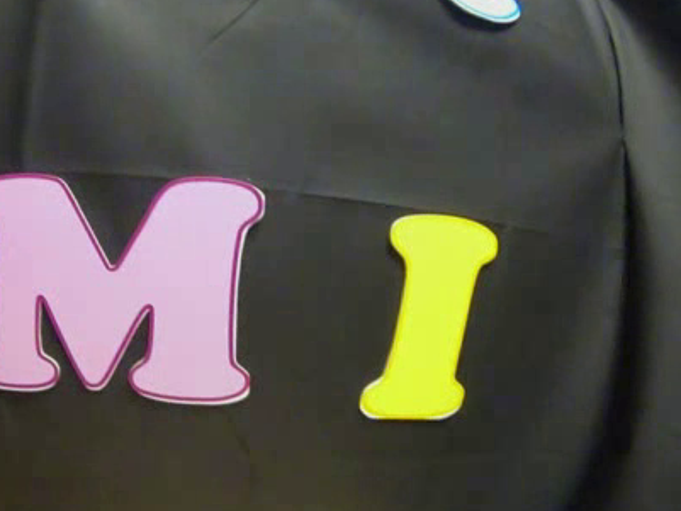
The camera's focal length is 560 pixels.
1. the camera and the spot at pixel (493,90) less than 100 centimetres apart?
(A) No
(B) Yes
(B) Yes
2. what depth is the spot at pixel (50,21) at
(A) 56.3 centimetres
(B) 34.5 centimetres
(A) 56.3 centimetres
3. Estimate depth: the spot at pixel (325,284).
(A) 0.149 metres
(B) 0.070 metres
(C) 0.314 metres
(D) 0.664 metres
(D) 0.664 metres
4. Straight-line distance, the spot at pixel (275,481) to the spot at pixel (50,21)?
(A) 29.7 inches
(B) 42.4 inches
(A) 29.7 inches
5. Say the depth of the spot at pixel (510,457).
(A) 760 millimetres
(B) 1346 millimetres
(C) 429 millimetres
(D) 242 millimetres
(A) 760 millimetres
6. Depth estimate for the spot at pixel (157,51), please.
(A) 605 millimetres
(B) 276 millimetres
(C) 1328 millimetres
(A) 605 millimetres
